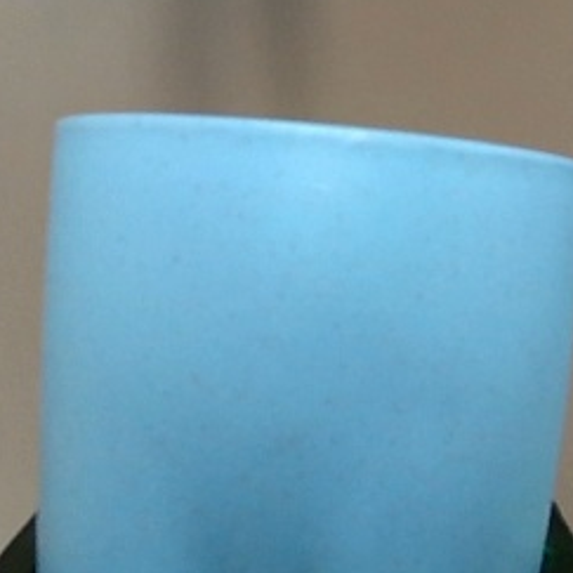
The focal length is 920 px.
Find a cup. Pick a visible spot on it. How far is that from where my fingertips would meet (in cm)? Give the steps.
Where the fingertips would meet: pixel (301, 532), depth: about 16.4 cm
Cup: pixel (312, 324), depth: about 9.9 cm
Forward = object depth - fingertip depth = 9.9 - 16.4 = -6.5 cm
Right of the fingertips: about 0.5 cm
Down from the fingertips: about -4.7 cm
Straight-line distance = sqrt(forward^2 + right^2 + down^2) = sqrt((-6.5)^2 + 0.5^2 + (-4.7)^2) = 8.0 cm
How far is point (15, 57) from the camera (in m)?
0.54
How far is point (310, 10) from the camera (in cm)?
59.6
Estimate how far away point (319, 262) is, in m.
0.10
